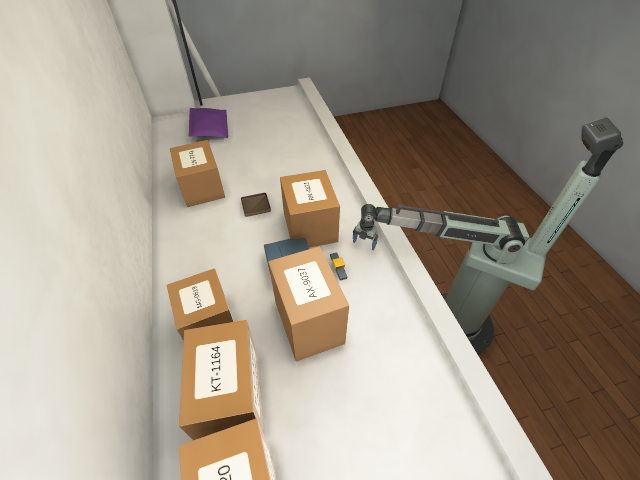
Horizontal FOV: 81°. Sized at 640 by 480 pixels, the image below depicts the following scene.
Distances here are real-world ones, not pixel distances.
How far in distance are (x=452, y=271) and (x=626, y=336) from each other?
1.190 metres

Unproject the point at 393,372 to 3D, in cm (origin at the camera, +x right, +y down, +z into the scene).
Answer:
(29.4, 53.0, 149.1)

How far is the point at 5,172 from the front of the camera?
2.710ft

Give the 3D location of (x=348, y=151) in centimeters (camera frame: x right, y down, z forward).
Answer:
(18.2, -56.5, 237.9)

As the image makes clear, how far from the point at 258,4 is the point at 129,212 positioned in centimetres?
259.1

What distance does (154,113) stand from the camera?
2736mm

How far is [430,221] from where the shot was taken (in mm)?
1720

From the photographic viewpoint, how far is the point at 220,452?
1.014 m

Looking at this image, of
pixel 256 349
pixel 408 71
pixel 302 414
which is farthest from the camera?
pixel 408 71

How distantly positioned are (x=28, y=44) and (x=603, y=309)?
3459 millimetres

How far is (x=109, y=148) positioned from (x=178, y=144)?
3.158 ft

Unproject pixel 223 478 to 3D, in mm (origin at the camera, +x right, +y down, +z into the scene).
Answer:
(-253, 624, 975)

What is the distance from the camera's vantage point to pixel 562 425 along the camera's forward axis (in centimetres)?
217.1

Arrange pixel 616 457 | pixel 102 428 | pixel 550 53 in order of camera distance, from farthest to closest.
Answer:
1. pixel 550 53
2. pixel 616 457
3. pixel 102 428

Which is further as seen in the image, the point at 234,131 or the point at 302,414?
the point at 234,131

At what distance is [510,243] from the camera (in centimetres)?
173.7

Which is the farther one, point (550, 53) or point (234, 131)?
point (550, 53)

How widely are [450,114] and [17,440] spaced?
15.280ft

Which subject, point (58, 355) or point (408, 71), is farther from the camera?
point (408, 71)

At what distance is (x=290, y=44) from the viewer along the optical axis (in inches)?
143.67

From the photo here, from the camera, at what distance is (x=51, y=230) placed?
96.5 centimetres

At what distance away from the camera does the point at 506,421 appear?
1.323 meters

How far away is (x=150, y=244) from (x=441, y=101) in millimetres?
3987
